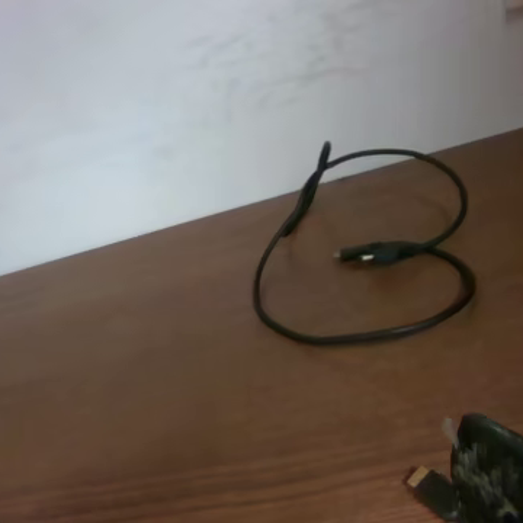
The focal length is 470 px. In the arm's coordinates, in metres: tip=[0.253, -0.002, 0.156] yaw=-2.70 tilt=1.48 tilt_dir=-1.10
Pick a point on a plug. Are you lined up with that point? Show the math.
Plug: pixel (427, 487)
Spot straight below the gripper: below the picture
Gap right in the picture ≈ 0.056 m
Gap up in the picture ≈ 0.088 m
Picture right, in the arm's axes = (cos(yaw), sin(yaw)) = (cos(-2.70), sin(-2.70)) = (-0.904, -0.427)
Picture up, in the arm's axes = (-sin(yaw), cos(yaw)) = (0.427, -0.904)
Move = gap right × picture right + gap up × picture up = 0.056 × (-0.904, -0.427) + 0.088 × (0.427, -0.904) = (-0.013, -0.103) m
Goal = tip + move = (0.253, -0.002) + (-0.013, -0.103) = (0.240, -0.105) m
Distance to move = √((-0.013)² + (-0.103)²) = 0.104 m
Lined up (within 0.02 m)? 0.104 ≥ 0.02, so no
